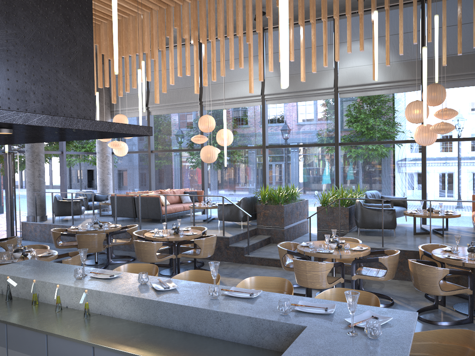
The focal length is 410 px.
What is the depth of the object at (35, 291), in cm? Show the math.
Opposite edges: (34, 279), (35, 305)
True size ≈ 21.2 cm
Size in pixels = √((35 − 34)² + (305 − 279)²) = 26 px
Depth = focal length × true size ÷ size in pixels = 410 × 21.2 ÷ 26 = 334.3 cm
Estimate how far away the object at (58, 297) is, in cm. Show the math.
Opposite edges: (57, 284), (58, 311)
True size ≈ 21.2 cm
Size in pixels = √((58 − 57)² + (311 − 284)²) = 27 px
Depth = focal length × true size ÷ size in pixels = 410 × 21.2 ÷ 27 = 321.9 cm
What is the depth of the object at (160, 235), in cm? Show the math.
Opposite edges: (152, 235), (168, 235)
True size ≈ 29.8 cm
Size in pixels = 168 − 152 = 16 px
Depth = focal length × true size ÷ size in pixels = 410 × 29.8 ÷ 16 = 763.6 cm
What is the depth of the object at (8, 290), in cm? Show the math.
Opposite edges: (8, 276), (7, 301)
True size ≈ 21.6 cm
Size in pixels = √((8 − 7)² + (301 − 276)²) = 25 px
Depth = focal length × true size ÷ size in pixels = 410 × 21.6 ÷ 25 = 354.2 cm
